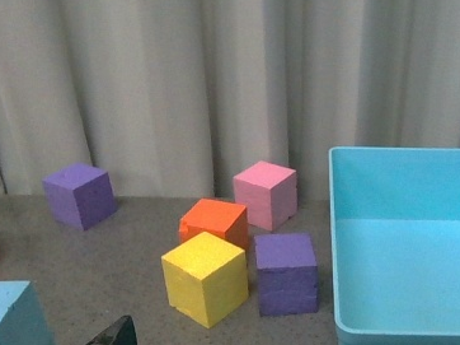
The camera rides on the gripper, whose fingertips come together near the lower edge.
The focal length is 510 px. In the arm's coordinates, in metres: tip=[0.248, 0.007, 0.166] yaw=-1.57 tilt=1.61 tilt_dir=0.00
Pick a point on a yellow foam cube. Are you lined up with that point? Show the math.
Yellow foam cube: at (206, 267)
Spot straight below the gripper: below the picture
Gap right in the picture ~ -0.095 m
Gap up in the picture ~ 0.321 m
Picture right, in the arm's axes = (cos(yaw), sin(yaw)) = (cos(-1.57), sin(-1.57)) = (0.001, -1.000)
Picture up, in the arm's axes = (-sin(yaw), cos(yaw)) = (1.000, 0.001)
Move = gap right * picture right + gap up * picture up = -0.095 * (0.001, -1.000) + 0.321 * (1.000, 0.001) = (0.321, 0.095) m
Goal = tip + move = (0.248, 0.007) + (0.321, 0.095) = (0.569, 0.102) m
Length of the move = sqrt(0.321**2 + 0.095**2) = 0.335 m
Lined up (within 0.02 m)? 0.335 >= 0.02, so no
